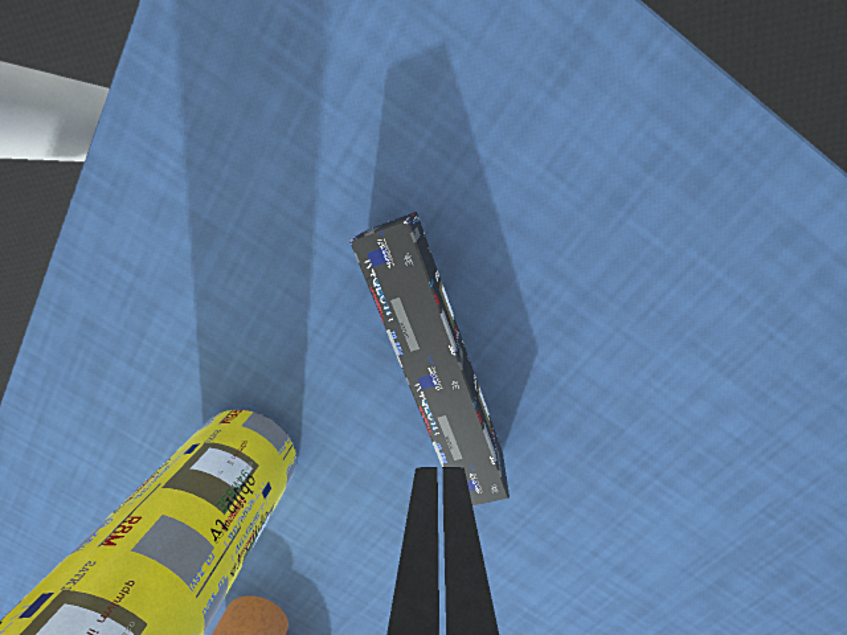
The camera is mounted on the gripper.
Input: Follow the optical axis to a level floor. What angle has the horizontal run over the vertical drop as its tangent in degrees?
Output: approx. 19 degrees
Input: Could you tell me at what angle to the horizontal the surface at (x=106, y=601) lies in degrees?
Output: approx. 90 degrees
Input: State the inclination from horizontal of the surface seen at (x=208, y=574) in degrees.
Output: approx. 90 degrees
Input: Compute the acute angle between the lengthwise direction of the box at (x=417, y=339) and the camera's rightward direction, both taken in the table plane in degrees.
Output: approx. 70 degrees
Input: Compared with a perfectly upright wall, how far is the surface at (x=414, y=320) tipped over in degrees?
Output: approx. 90 degrees
